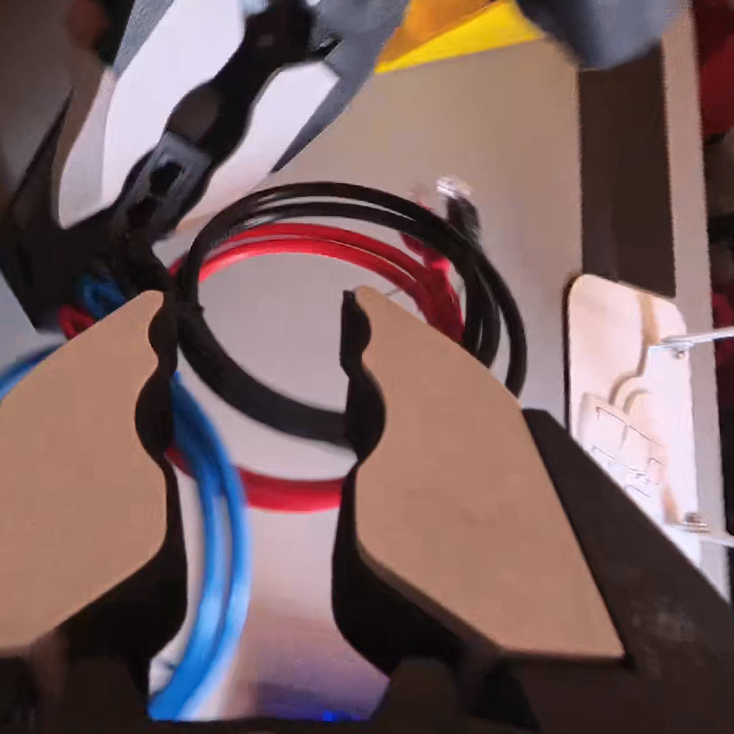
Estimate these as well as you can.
Is pixel [671, 343] located more distant from the camera compared to pixel [635, 624]? Yes or no? Answer: yes
How far off is pixel [527, 198] from whoever took this picture? Measure in m. Answer: around 0.465 metres
Work out how far pixel [141, 625] is from pixel [138, 583]. Measure in m. Answer: around 0.006 metres
Farther one, pixel [233, 308] or pixel [141, 625]? Answer: pixel [233, 308]
I want to know how far pixel [138, 583] is from the camera. Measure in m. Answer: around 0.067 metres
Estimate depth: pixel [418, 686]. Measure in m. Answer: around 0.062 metres
Tell me how far it is between pixel [671, 343] and pixel [635, 624]. Measure in m. Answer: around 0.497 metres
